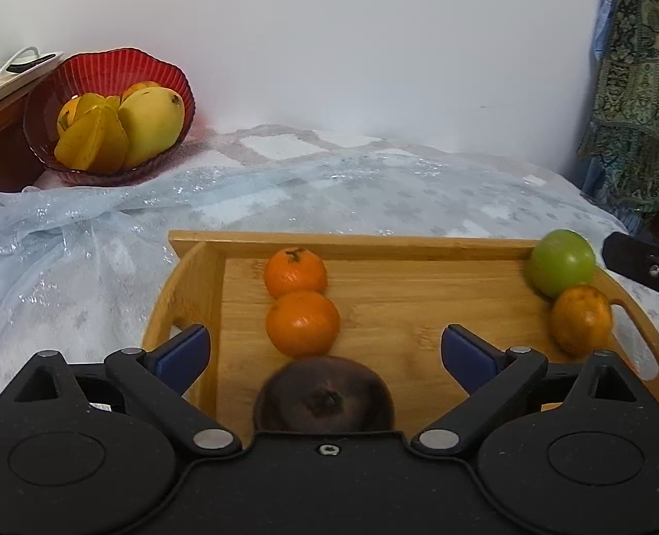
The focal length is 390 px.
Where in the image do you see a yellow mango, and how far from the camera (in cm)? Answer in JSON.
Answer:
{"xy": [152, 124], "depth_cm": 34.6}

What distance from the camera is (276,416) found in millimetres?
156

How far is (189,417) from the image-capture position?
0.223 ft

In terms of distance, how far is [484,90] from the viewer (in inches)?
21.91

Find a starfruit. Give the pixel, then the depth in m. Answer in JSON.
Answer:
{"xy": [93, 138], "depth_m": 0.306}

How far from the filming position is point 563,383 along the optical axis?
8.5 cm

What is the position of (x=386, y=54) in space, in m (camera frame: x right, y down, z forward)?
(0.086, -0.314, 0.505)

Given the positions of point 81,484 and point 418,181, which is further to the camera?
point 418,181

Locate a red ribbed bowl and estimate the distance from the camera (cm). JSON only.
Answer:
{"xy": [108, 69], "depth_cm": 39.4}

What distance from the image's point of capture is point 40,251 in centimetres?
25.6

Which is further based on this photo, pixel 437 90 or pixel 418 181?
pixel 437 90

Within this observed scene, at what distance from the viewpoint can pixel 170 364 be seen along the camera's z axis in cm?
10.4

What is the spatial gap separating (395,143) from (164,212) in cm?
38.1

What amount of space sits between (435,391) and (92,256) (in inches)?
10.54

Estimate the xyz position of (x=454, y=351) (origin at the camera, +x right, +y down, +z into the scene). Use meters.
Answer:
(0.043, 0.030, 0.127)

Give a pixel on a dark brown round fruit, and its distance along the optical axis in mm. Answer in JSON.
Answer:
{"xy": [324, 400], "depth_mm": 158}

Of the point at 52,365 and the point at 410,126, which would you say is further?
the point at 410,126

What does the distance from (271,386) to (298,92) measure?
48.2 cm

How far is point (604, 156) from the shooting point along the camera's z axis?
1.685 feet

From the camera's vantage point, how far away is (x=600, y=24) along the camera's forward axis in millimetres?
454

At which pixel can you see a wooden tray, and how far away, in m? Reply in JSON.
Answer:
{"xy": [434, 241], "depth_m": 0.301}

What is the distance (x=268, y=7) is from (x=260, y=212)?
323 mm

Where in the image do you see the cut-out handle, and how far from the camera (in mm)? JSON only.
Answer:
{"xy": [636, 332], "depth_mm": 250}
